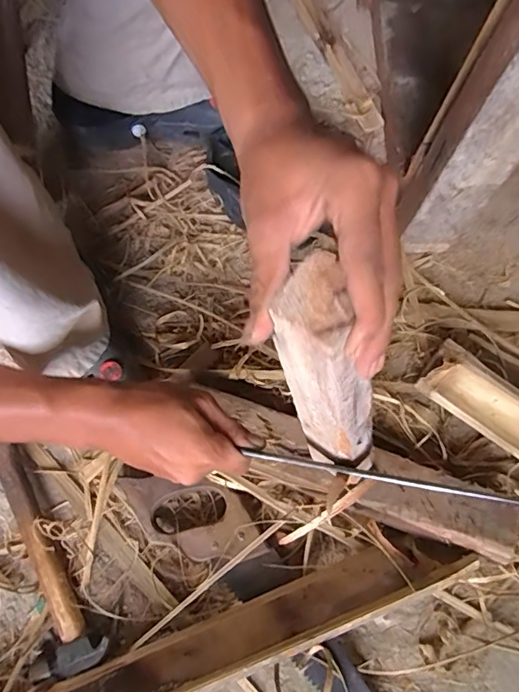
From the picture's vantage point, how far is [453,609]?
436mm

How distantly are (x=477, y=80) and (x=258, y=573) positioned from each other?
45.2 centimetres

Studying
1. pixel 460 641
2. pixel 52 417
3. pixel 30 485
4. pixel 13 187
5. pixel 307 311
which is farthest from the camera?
pixel 30 485

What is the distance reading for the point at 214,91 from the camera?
11.29 inches

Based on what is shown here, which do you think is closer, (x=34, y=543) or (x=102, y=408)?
(x=102, y=408)

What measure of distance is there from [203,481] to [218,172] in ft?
1.100

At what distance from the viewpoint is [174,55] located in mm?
514

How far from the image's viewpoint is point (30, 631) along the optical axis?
44.8cm

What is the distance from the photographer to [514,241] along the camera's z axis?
1.891 feet

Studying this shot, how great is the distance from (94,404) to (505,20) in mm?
382

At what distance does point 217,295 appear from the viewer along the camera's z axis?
0.573 m

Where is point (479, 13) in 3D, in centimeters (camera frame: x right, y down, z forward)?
(26.9, -40.4, 64.4)

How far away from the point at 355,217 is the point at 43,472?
42.5 cm

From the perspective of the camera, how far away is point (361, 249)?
234 mm

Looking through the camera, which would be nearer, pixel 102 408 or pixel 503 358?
pixel 102 408

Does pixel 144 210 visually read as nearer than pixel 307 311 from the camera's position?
No

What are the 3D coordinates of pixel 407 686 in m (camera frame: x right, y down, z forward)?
(0.135, 0.311, 0.425)

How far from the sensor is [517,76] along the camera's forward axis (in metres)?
0.345

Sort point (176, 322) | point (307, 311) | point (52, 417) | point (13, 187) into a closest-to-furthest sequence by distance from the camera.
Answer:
point (307, 311) → point (13, 187) → point (52, 417) → point (176, 322)

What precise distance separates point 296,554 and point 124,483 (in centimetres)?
18.5

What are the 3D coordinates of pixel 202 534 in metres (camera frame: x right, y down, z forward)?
(-0.055, 0.184, 0.464)

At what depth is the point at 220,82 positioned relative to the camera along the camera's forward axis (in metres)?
0.281

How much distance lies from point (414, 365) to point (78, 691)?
0.444 metres
